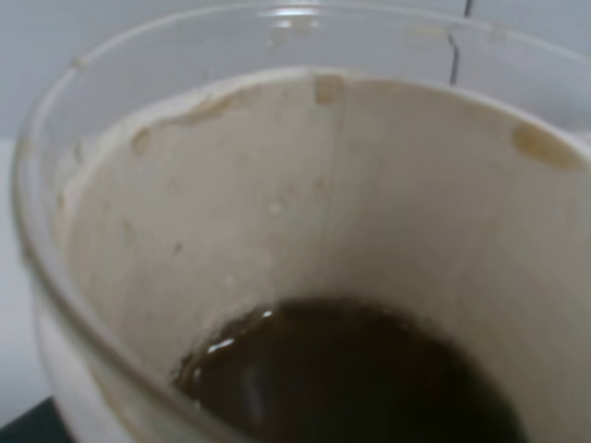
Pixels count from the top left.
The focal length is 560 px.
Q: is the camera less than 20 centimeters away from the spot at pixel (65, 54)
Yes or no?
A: No.
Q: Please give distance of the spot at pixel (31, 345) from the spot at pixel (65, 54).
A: Approx. 21.7 centimeters.
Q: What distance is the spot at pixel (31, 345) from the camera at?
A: Approx. 18.7 centimeters.
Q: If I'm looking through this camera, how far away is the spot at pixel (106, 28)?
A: Approx. 33.6 centimeters.
